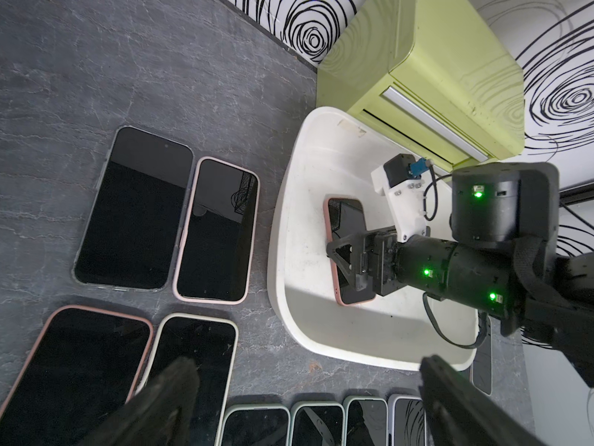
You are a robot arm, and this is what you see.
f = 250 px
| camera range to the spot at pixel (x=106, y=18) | 28.5 cm |
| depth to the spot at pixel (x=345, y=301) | 33.4 cm |
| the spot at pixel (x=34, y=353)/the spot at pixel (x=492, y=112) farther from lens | the spot at pixel (x=492, y=112) |
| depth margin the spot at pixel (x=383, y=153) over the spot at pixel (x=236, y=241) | 9.2 cm |
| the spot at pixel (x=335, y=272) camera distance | 34.2 cm |
